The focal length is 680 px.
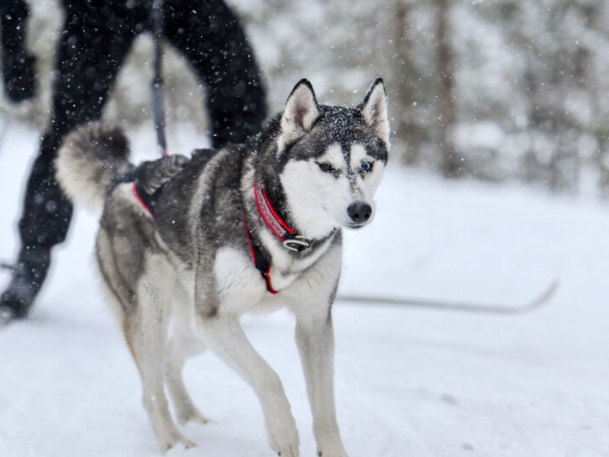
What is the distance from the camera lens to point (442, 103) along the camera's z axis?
1389 centimetres

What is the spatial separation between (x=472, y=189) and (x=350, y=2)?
17.4 ft

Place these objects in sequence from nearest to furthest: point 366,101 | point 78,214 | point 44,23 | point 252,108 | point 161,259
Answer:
point 366,101
point 161,259
point 252,108
point 78,214
point 44,23

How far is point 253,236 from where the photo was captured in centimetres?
250

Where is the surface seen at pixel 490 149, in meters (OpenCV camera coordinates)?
(5.86, -2.50, 21.21)

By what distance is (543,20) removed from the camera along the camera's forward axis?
17.5 m

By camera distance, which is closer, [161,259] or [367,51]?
[161,259]

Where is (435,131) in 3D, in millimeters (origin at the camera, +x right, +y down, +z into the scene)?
(3432, -2561, 17785)

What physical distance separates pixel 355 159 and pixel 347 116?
0.20 metres

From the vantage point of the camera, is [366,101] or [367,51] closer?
[366,101]

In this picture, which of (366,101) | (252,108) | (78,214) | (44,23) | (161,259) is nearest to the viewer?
(366,101)

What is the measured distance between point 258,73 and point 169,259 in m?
1.21

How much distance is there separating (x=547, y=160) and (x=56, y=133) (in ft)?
77.8

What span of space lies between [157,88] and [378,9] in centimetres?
1117

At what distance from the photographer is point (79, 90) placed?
11.9 ft

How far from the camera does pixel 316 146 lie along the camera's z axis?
2413mm

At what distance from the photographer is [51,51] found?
46.6 ft

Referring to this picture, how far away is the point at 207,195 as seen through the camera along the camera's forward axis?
2.77m

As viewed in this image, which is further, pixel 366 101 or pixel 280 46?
pixel 280 46

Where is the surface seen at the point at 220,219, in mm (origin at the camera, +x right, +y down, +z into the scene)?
(-320, -34, 2621)

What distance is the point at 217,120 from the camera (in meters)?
3.75

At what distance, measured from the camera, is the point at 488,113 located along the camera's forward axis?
69.1 ft

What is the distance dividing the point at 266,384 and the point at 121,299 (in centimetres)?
114
